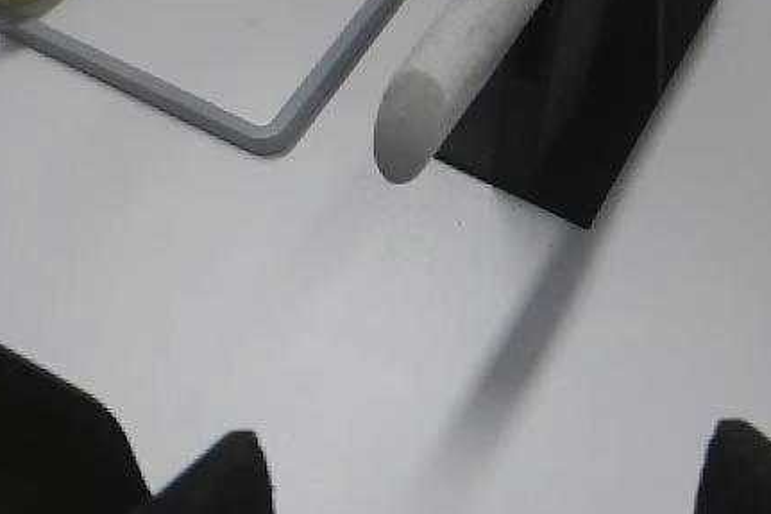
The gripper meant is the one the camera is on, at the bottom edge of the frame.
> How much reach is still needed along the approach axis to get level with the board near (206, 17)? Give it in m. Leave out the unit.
0.325
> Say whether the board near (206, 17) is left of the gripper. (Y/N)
Y.
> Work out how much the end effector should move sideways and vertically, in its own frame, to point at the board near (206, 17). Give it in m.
left by 0.123, then up by 0.030
